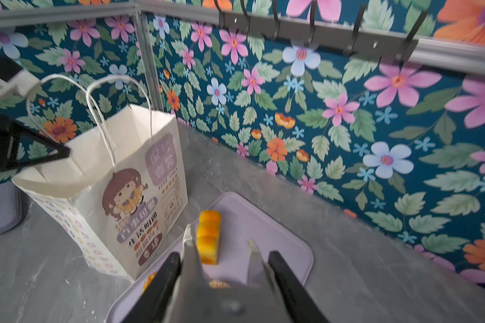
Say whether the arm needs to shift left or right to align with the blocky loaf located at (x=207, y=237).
Left.
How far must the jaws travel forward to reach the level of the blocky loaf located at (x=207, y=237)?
Approximately 8.8 in.
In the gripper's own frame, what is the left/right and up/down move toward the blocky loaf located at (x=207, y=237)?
1.1 in left, 9.5 in down.
